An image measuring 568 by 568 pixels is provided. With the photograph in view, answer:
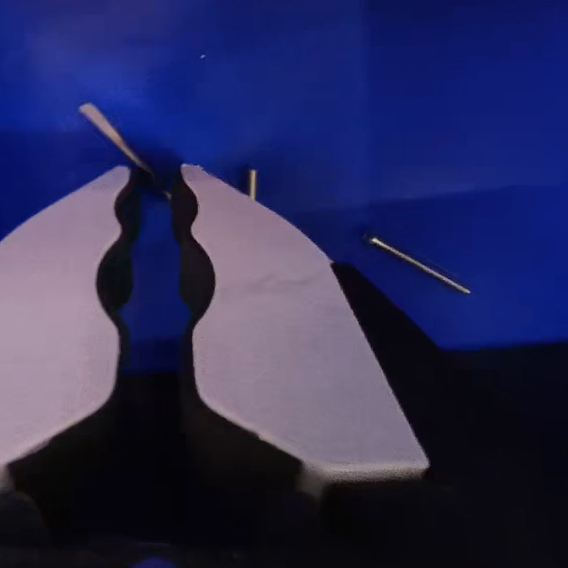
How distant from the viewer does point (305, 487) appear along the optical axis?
0.068m

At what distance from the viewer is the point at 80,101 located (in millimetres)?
122

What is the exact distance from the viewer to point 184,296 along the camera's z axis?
10.7 cm

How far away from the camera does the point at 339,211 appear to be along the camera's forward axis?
152mm

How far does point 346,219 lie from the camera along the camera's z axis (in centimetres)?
15.3

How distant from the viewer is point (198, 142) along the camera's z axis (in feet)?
0.438

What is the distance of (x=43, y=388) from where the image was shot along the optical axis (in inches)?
2.72

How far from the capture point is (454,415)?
0.079m

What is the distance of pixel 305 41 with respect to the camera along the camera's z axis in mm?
122
